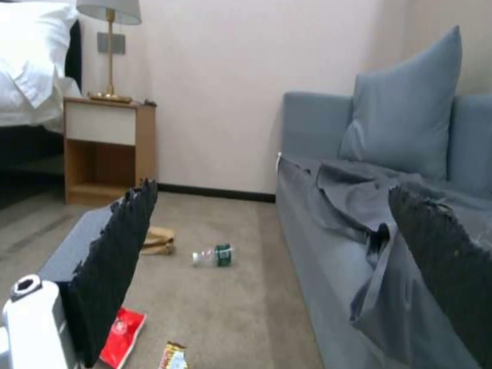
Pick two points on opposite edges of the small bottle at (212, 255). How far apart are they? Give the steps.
Physical size ≈ 15.4 cm
Edges: (192, 255), (232, 255)
Size in the image = 232 − 192 = 40 px
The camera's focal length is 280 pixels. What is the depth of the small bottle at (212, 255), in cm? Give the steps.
Depth = focal length × physical size / size in the image = 280 × 15.4 / 40 = 107.8 cm
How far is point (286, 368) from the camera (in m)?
0.701
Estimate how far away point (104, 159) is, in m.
1.757
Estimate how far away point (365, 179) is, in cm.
89.3
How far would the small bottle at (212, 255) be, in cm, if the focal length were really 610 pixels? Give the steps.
Depth = focal length × physical size / size in the image = 610 × 15.4 / 40 = 234.8 cm
